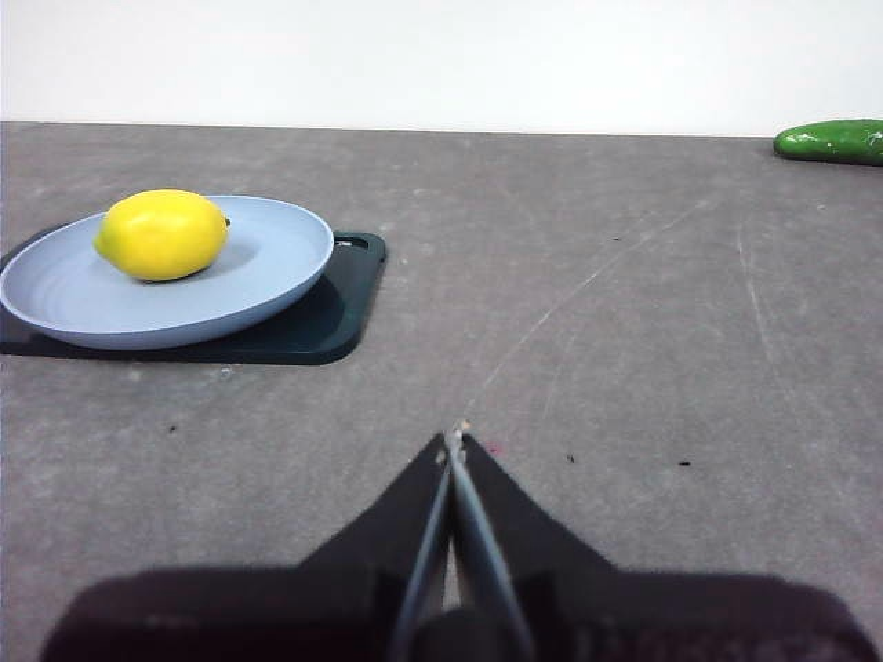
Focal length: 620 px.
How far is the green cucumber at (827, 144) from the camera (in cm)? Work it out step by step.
Actual span ~ 4.1 cm
Endpoints: (827, 122), (827, 162)
Span in pixels = 162 - 122 = 40 px
Depth = focal length * actual span / span in pixels = 620 * 4.1 / 40 = 63.5 cm
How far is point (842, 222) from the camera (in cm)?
51.5
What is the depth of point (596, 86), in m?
0.700
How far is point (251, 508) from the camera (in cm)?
26.9
